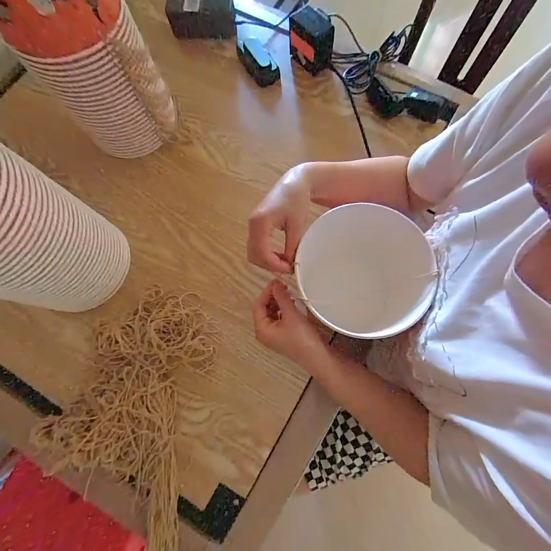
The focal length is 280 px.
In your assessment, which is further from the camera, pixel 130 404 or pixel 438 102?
pixel 438 102

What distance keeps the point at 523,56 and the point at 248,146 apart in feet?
3.13

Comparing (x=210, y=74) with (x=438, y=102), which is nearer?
(x=438, y=102)

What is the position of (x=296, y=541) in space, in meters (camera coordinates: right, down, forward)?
(0.039, 0.499, 0.515)

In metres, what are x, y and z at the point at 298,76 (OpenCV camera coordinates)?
(0.045, -0.391, 0.567)

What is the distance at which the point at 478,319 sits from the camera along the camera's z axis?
0.25 m

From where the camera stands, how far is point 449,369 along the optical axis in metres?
0.25

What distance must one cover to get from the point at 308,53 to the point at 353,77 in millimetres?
98

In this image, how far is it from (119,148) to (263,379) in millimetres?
480

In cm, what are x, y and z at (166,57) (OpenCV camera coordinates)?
(-21.3, -42.6, 57.4)

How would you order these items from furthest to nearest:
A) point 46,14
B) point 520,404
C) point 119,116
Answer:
point 119,116, point 46,14, point 520,404

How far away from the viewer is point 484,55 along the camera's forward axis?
2.832 ft

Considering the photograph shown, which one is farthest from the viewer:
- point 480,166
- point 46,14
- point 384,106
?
point 384,106

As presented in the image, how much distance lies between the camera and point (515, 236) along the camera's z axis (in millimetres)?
232

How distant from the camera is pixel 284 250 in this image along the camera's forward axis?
337 mm

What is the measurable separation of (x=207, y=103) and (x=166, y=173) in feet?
0.56

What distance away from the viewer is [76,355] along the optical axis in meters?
0.45

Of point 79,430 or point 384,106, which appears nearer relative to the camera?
point 79,430

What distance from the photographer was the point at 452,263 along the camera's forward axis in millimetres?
302

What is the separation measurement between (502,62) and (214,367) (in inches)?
47.72

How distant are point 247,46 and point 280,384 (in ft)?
2.10

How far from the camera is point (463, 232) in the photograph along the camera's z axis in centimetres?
29.3

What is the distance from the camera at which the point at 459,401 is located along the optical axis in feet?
0.82
